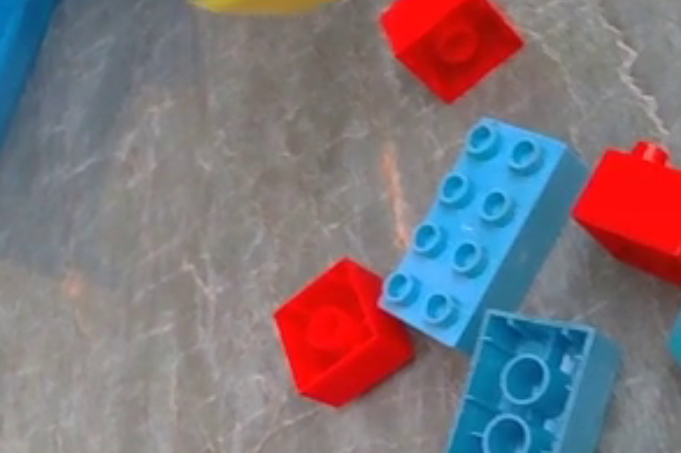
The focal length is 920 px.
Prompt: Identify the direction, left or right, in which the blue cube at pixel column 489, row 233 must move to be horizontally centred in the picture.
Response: Left.

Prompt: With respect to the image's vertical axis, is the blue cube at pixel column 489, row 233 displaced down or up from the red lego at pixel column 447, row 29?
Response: Down.

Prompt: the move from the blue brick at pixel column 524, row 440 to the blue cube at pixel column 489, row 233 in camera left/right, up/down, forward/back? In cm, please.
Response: Left: 0.8 centimetres; up: 5.6 centimetres; forward: 1.3 centimetres.

